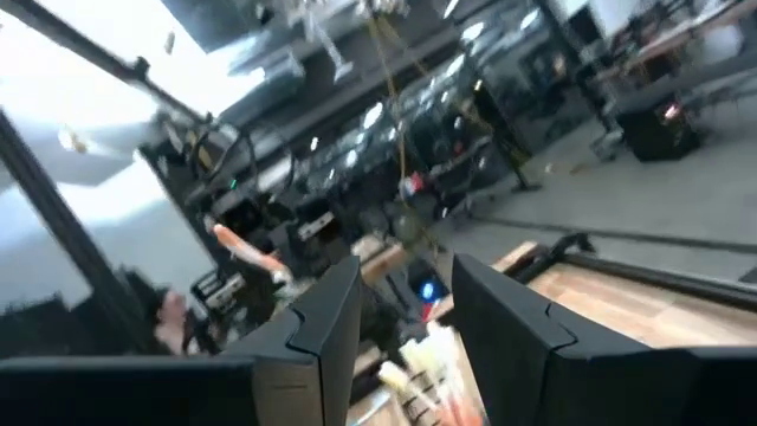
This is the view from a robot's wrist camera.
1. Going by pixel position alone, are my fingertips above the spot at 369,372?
yes
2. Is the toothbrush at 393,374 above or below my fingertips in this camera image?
below
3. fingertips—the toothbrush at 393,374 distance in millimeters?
292
